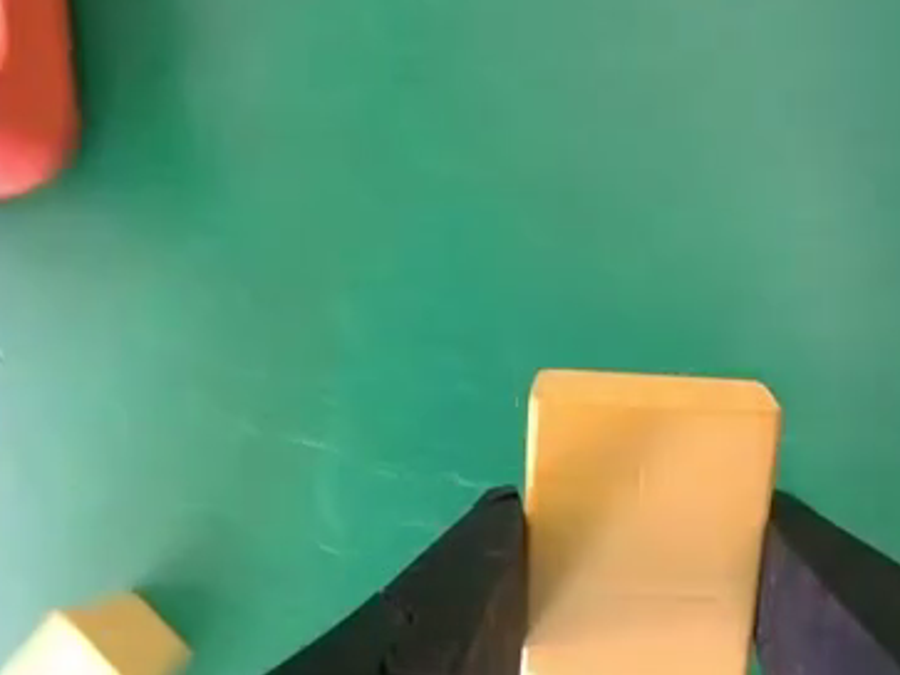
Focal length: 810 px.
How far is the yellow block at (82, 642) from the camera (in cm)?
23.3
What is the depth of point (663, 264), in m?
0.227
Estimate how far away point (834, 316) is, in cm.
21.9
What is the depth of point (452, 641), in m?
0.066
